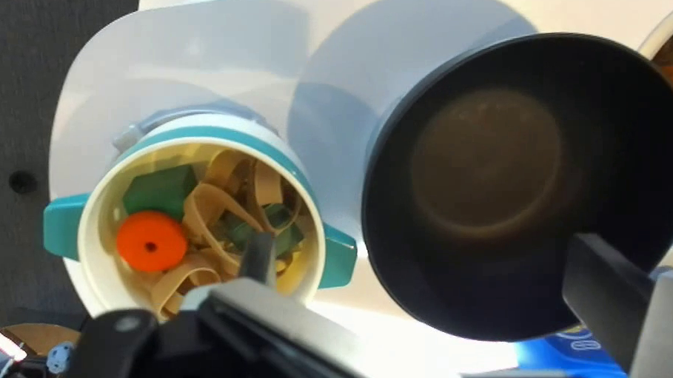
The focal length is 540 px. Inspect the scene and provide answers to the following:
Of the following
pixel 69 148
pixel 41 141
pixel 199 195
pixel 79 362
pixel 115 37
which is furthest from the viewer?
pixel 41 141

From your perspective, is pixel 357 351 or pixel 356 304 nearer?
pixel 357 351

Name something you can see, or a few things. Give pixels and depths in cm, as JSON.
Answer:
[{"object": "stubby teal handles", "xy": [339, 257], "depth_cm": 28.8}, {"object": "tan strips", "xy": [268, 186], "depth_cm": 27.2}, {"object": "black pan", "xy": [530, 183], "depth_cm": 33.6}, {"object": "orange disc", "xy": [151, 233], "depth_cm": 28.5}, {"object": "counter", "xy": [185, 55], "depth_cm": 31.5}]

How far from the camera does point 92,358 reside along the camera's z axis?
0.286 ft

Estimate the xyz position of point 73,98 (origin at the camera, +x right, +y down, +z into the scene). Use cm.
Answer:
(-15.7, -5.4, 31.8)

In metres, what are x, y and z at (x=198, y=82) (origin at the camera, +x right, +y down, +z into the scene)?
(-0.083, -0.064, 0.322)

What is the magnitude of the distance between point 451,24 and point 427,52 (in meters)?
0.021

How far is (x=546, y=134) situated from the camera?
0.324 metres

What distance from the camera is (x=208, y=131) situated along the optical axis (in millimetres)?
260

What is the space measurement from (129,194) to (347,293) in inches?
7.03

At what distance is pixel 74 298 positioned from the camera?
1673mm

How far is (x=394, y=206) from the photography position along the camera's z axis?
1.050ft

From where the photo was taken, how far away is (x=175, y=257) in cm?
29.3

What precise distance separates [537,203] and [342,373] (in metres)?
0.284

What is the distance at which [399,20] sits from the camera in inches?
12.63

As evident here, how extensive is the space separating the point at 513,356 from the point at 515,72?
24.1 centimetres

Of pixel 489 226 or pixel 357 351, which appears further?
pixel 489 226

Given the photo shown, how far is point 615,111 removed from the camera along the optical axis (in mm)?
284
